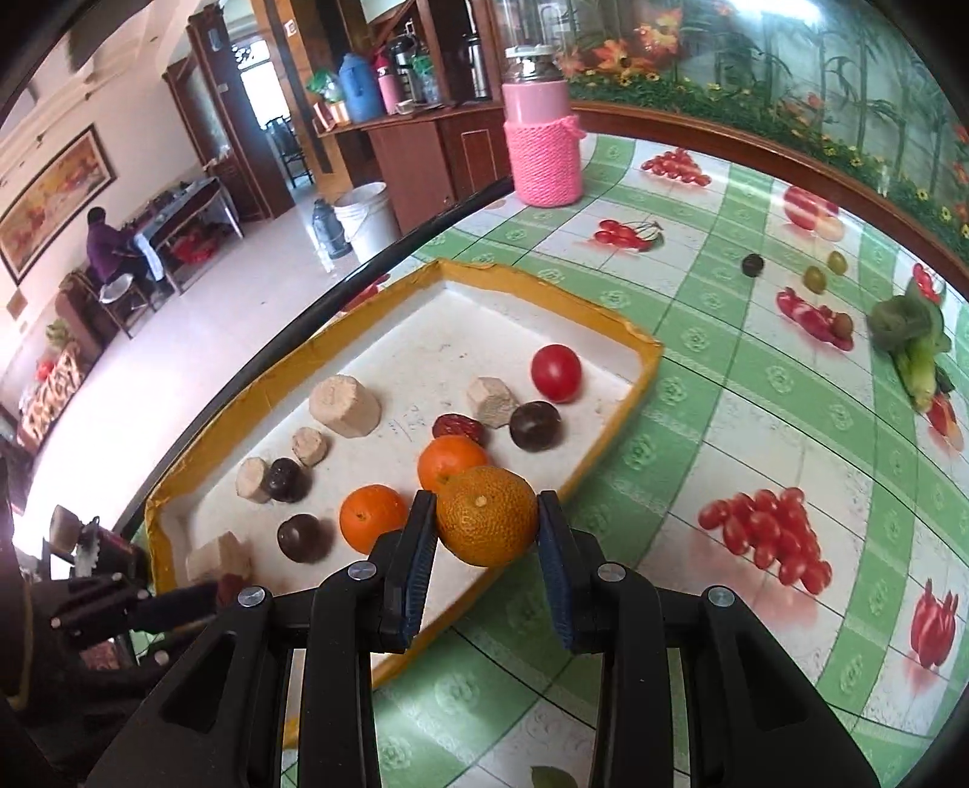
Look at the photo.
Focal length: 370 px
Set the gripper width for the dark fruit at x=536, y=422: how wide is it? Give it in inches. 1.0 in
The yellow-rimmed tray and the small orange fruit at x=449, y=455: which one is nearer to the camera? The small orange fruit is closest.
